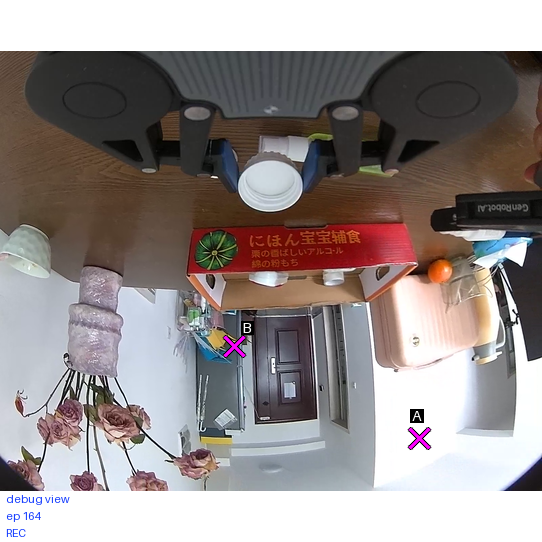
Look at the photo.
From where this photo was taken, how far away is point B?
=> 272.6 centimetres
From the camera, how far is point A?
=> 198.7 centimetres
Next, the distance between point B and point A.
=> 264.5 centimetres
